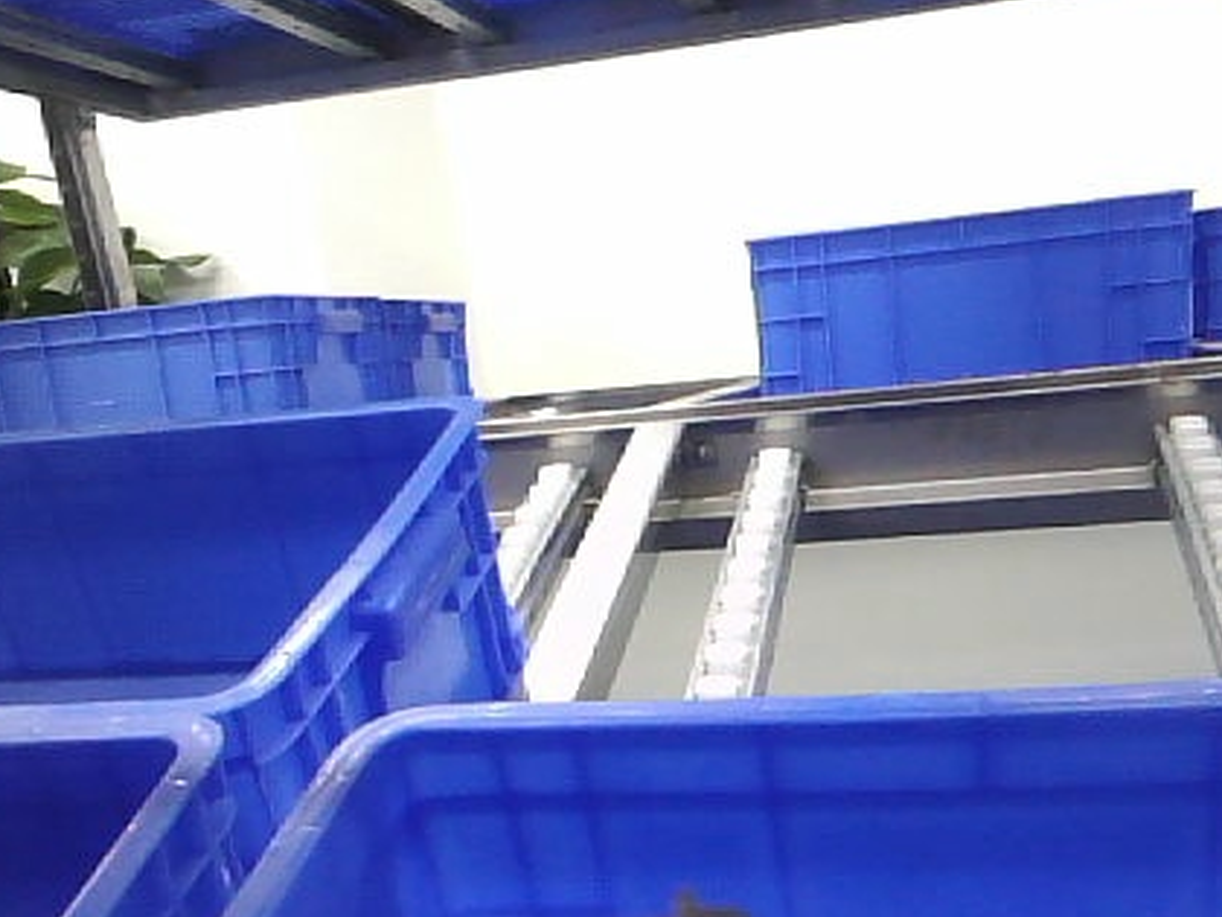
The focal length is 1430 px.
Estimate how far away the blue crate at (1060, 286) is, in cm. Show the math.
Actual size ~ 41.7 cm
Edge pixels: (761, 318), (1187, 273)
Apparent size = sqrt((1187 - 761)**2 + (318 - 273)**2) = 428 px
Distance = focal length * actual size / apparent size = 1430 * 41.7 / 428 = 139.3 cm
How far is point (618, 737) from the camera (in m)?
0.479
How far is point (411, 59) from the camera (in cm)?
209.0
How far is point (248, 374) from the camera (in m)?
1.592
